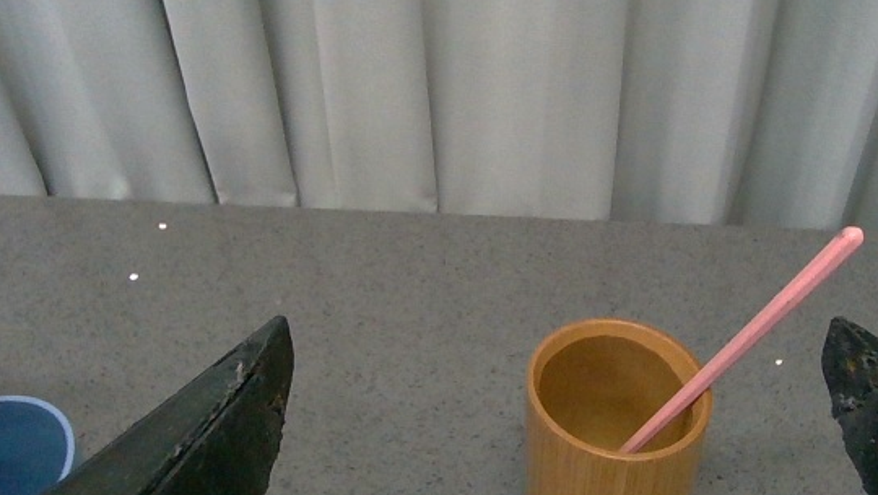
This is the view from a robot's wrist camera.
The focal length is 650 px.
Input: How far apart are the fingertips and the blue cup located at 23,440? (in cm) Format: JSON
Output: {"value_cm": 32.3}
